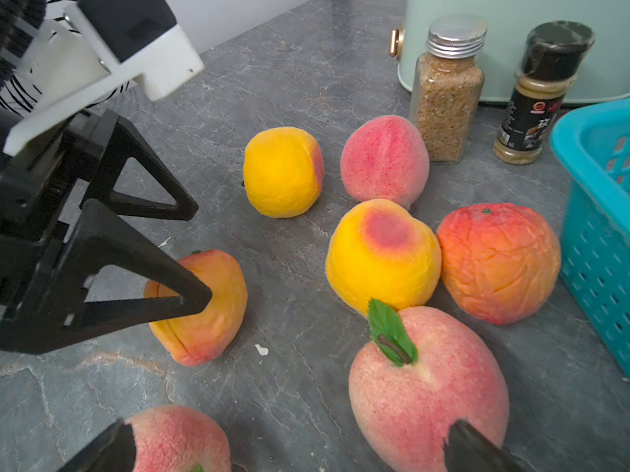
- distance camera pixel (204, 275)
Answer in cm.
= 21.1
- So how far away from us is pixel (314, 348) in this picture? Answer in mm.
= 244
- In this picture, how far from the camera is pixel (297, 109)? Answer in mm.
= 415
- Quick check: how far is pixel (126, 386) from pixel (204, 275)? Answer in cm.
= 10.9
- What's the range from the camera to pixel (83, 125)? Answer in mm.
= 165
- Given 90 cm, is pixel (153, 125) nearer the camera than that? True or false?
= True
